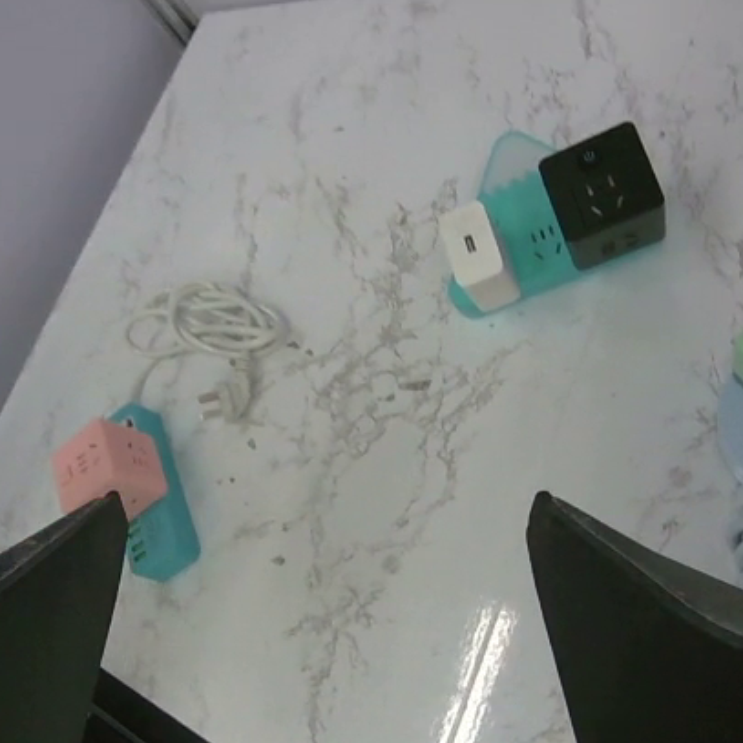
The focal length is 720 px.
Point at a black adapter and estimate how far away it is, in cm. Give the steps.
Pixel: (603, 188)
Opposite edges: (583, 141), (627, 251)
Size in pixels = sqrt((627 - 583)^2 + (251 - 141)^2) = 118 px
Actual size ≈ 7.4 cm
Distance = focal length * actual size / size in pixels = 720 * 7.4 / 118 = 45.2 cm
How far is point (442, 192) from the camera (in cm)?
59.4
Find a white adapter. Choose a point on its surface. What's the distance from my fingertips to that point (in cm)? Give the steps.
Where the fingertips would meet: pixel (325, 514), depth ≈ 14.9 cm
White adapter: pixel (473, 249), depth ≈ 45.5 cm
Ahead = object depth - fingertip depth = 45.5 - 14.9 = 30.6 cm
Right of the fingertips ≈ 9.1 cm
Down from the fingertips ≈ -12.6 cm
Straight-line distance = sqrt(ahead^2 + right^2 + down^2) = sqrt(30.6^2 + 9.1^2 + (-12.6)^2) = 34.3 cm
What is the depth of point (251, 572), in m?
0.552
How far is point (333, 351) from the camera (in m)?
0.589
